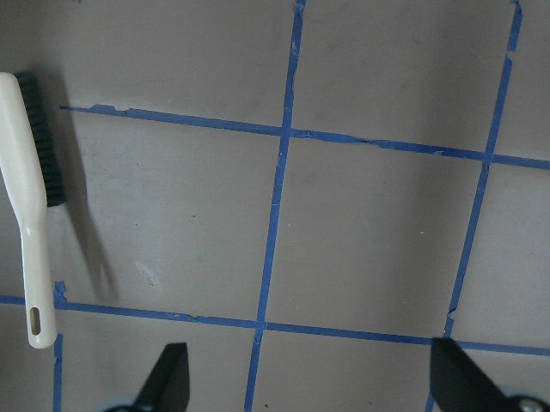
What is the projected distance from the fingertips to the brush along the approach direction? 25.3 centimetres
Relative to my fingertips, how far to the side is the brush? left by 26.3 centimetres
